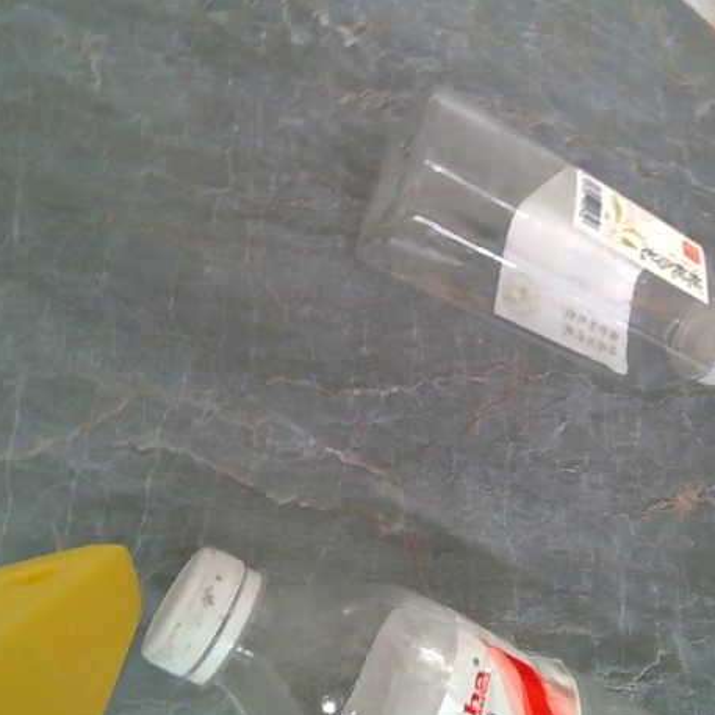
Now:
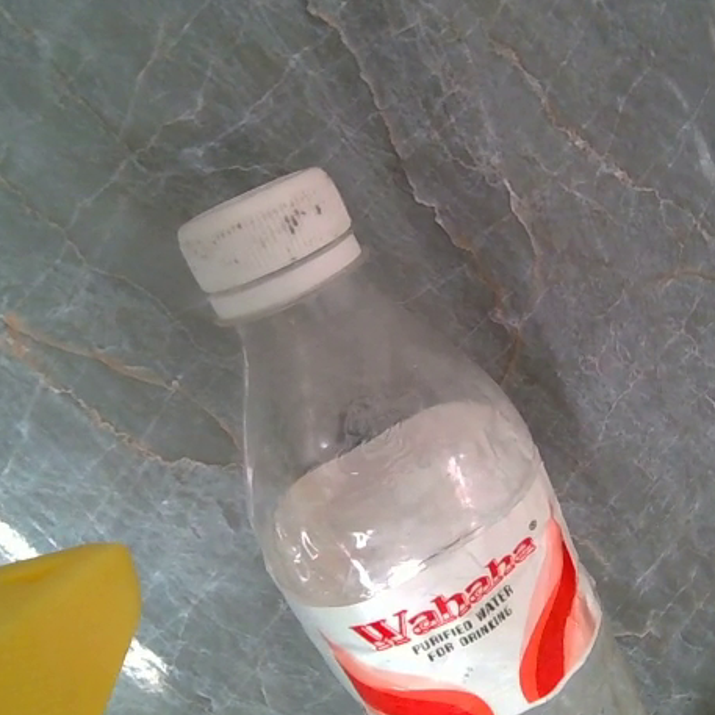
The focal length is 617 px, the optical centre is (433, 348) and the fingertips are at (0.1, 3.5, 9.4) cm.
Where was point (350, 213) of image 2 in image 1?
[241, 555]
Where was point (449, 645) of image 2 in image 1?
out of view
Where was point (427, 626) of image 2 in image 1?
out of view
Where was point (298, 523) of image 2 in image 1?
out of view
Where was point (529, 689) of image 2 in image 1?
out of view
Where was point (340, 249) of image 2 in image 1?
[247, 587]
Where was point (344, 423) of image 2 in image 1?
[333, 680]
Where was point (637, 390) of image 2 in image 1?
[512, 502]
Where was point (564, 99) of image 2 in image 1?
[328, 376]
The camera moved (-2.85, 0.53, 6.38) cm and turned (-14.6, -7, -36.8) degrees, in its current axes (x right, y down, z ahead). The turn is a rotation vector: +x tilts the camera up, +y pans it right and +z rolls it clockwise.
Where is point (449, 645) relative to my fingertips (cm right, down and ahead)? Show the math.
In image 1: out of view, so can't triangulate
Estimated depth ~ 12.1 cm
Right of the camera = (x - centre x) * depth / focal length = (449 - 433) * 12.1 / 617 = 0.3 cm
Down from the camera = (y - centre y) * depth / focal length = (645 - 348) * 12.1 / 617 = 5.8 cm
Offset = (right, down, depth) - fingertips = (0.3, 5.8, 12.1) - (0.1, 3.5, 9.4) = (0.2, 2.3, 2.7) cm
If I closed now, would that point be between the fingertips? no
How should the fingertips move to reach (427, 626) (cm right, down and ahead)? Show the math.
In image 1: out of view, so can't triangulate
Estimated depth ~ 11.8 cm
Right of the camera = (x - centre x) * depth / focal length = (427 - 433) * 11.8 / 617 = -0.1 cm
Down from the camera = (y - centre y) * depth / focal length = (626 - 348) * 11.8 / 617 = 5.3 cm
Offset = (right, down, depth) - fingertips = (-0.1, 5.3, 11.8) - (0.1, 3.5, 9.4) = (-0.2, 1.8, 2.4) cm
If I closed now, would that point be between the fingertips? no
